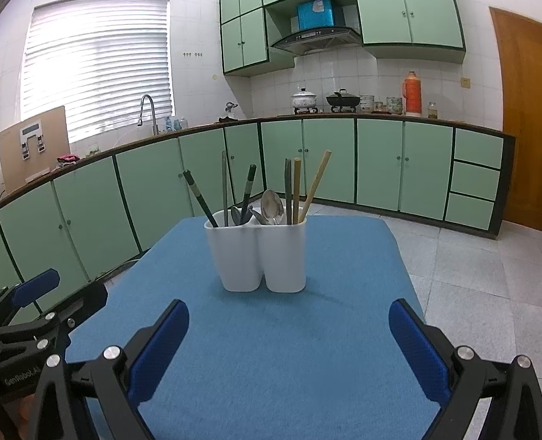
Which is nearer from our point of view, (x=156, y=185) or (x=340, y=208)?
(x=156, y=185)

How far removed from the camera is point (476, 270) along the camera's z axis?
1.000m

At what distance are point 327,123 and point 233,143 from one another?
796 mm

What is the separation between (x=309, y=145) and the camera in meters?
1.943

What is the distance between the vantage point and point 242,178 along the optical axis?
215.7 centimetres

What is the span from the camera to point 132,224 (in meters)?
1.420

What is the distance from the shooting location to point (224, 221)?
15.88 inches

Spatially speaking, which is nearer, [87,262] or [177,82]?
[87,262]

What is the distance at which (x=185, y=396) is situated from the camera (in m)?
0.217

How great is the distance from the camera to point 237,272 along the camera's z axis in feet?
1.239

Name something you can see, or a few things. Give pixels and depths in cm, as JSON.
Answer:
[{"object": "white two-compartment utensil holder", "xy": [262, 256], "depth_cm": 36.2}, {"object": "blue table mat", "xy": [288, 372], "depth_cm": 24.5}]

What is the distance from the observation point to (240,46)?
2025mm

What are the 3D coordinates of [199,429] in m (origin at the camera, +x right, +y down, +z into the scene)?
(-0.082, 0.218, 0.178)

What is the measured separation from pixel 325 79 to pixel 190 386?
2534 mm

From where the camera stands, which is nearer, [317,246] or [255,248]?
[255,248]

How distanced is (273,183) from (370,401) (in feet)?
7.335

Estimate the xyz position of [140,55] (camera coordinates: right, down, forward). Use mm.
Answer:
(-1175, -1462, 1562)

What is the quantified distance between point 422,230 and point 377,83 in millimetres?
1359
